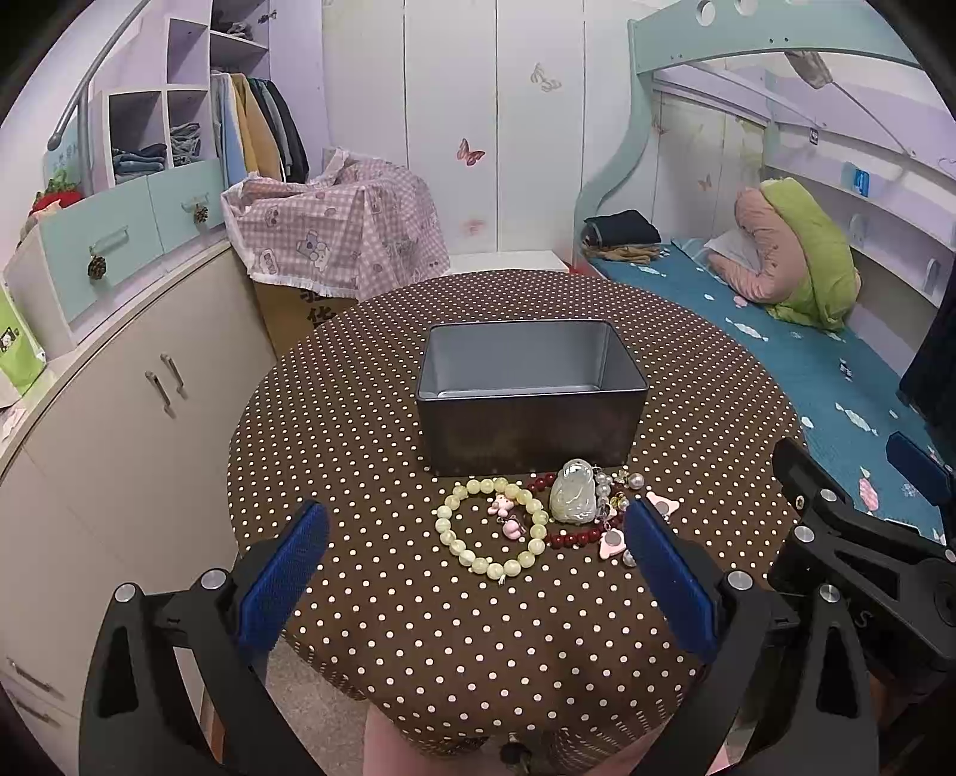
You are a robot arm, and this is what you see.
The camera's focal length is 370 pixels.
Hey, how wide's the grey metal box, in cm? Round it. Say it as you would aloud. Fourteen centimetres.
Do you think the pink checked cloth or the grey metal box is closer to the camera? The grey metal box.
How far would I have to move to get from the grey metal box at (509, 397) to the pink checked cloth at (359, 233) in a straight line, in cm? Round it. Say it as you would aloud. Eighty-nine centimetres.
